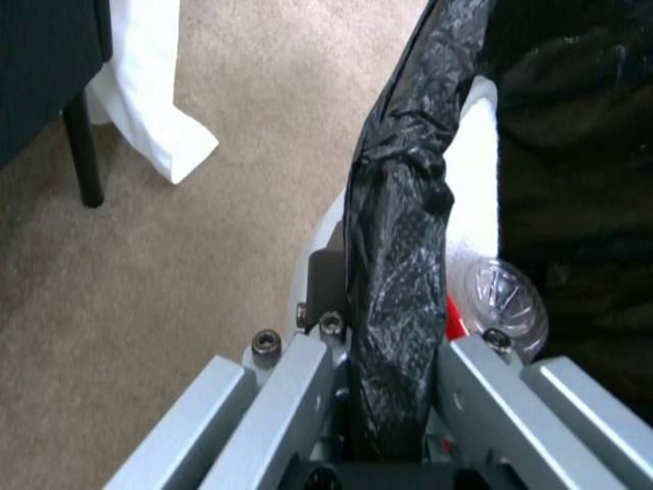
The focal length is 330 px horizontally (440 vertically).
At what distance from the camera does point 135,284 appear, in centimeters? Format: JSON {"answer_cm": 45.0}
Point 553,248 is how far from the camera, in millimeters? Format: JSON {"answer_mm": 213}
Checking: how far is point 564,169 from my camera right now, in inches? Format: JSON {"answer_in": 7.7}
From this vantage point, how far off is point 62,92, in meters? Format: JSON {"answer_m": 0.290}
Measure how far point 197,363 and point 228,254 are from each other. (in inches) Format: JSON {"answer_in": 5.2}
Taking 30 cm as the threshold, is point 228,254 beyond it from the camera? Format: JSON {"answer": true}
